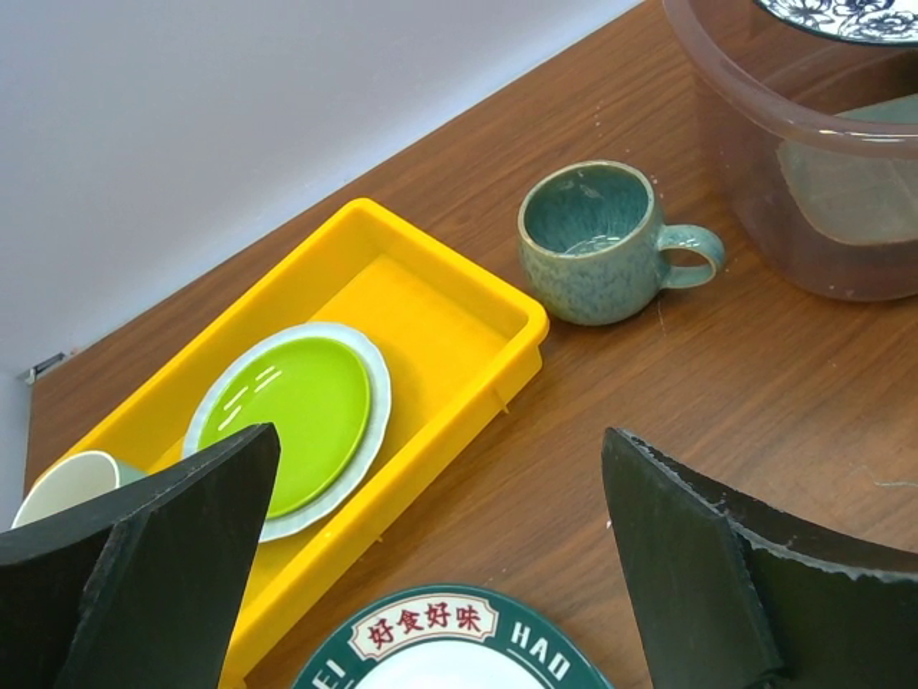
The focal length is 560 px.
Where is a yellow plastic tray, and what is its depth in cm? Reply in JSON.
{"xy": [456, 333], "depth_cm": 46.3}
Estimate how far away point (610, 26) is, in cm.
63.6
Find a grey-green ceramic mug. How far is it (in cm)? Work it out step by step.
Pixel: (571, 240)
Edge pixels: (581, 162), (645, 306)
Size in pixels = sqrt((645 - 581)**2 + (306 - 162)**2) = 158 px
Physical size ~ 11.3 cm
Depth = focal length * physical size / size in pixels = 560 * 11.3 / 158 = 40.1 cm
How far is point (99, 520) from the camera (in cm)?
8.3
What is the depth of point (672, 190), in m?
0.47
